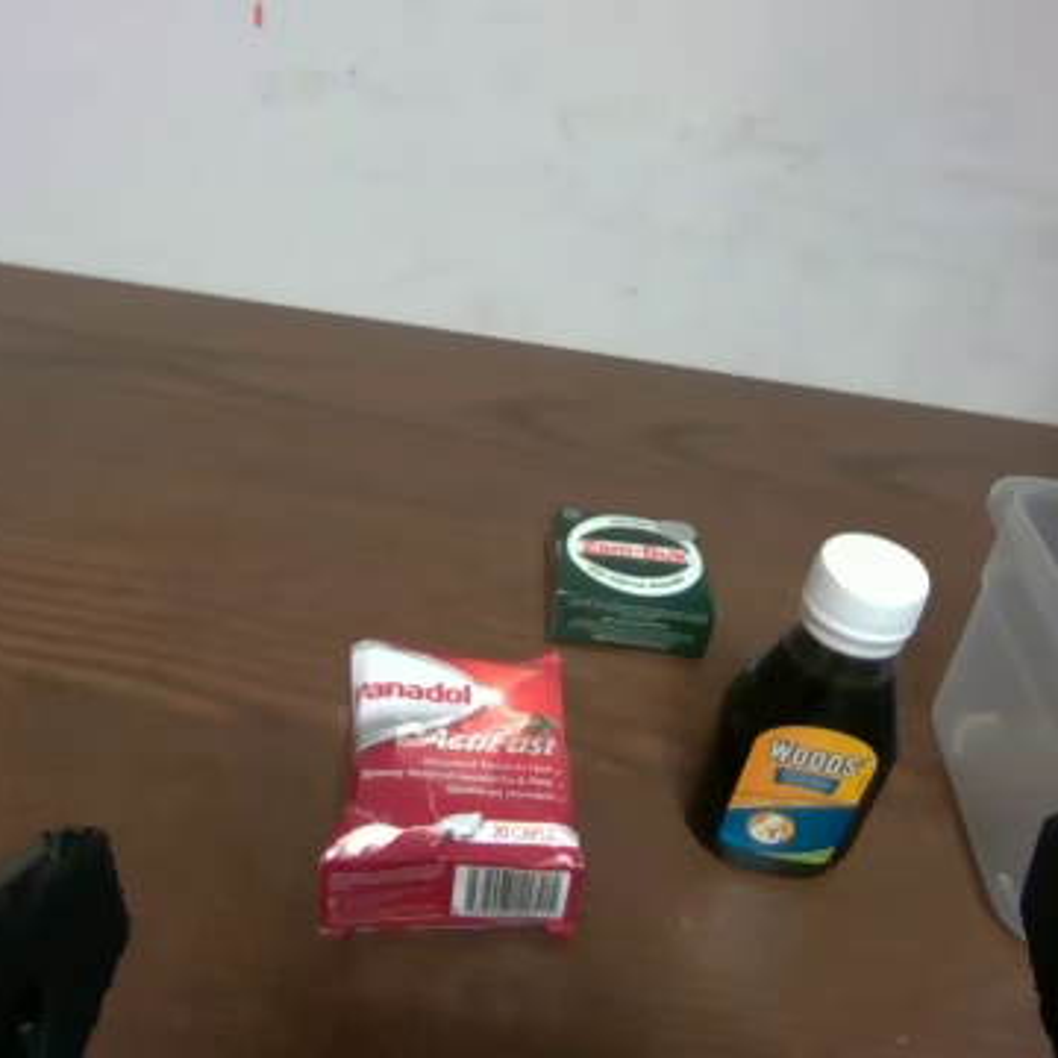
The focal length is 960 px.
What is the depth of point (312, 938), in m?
0.259
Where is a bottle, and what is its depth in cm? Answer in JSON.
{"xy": [809, 747], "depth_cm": 26.4}
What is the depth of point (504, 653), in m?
0.365
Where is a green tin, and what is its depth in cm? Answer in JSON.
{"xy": [633, 577], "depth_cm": 37.2}
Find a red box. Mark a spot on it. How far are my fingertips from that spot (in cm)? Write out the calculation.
Where the fingertips would meet: pixel (542, 868), depth ≈ 9.5 cm
Red box: pixel (459, 792), depth ≈ 25.9 cm
Forward = object depth - fingertip depth = 25.9 - 9.5 = 16.4 cm
Right of the fingertips ≈ -2.4 cm
Down from the fingertips ≈ 3.7 cm
Straight-line distance = √(forward² + right² + down²) = √(16.4² + (-2.4)² + 3.7²) = 17.0 cm
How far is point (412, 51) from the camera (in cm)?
51.7
